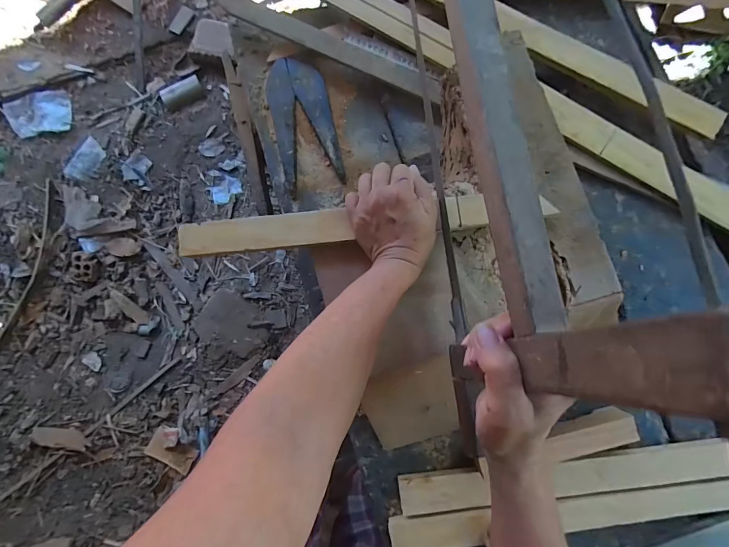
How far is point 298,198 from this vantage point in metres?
0.597

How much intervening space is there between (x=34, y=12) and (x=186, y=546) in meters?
1.850

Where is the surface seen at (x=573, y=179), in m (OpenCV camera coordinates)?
(0.236, -0.106, 0.417)

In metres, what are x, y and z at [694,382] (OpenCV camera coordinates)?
(0.098, 0.032, 0.110)

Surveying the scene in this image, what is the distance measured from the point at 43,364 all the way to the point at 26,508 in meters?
0.463

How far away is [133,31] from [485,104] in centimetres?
152.2

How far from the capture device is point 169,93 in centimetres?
126.8

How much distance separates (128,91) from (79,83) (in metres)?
0.177

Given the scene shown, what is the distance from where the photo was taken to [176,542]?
154 mm

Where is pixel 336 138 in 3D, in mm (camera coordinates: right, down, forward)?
(-46, -218, 596)

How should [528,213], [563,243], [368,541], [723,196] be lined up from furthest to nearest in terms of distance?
[368,541] → [723,196] → [563,243] → [528,213]

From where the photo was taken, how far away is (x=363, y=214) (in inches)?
15.26

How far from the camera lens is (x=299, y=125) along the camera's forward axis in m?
0.605

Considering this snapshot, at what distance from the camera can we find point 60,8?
1.252m

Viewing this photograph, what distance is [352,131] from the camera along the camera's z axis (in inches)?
24.11

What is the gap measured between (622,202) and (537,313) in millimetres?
499

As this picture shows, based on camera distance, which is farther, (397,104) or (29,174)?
(29,174)

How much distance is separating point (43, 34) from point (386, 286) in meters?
1.692

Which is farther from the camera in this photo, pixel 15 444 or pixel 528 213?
pixel 15 444

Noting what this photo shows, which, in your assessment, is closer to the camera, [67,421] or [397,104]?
[397,104]

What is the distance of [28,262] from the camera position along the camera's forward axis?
1.284 m

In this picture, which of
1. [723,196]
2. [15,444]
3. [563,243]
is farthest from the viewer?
[15,444]

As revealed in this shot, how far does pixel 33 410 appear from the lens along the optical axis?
124.3 centimetres
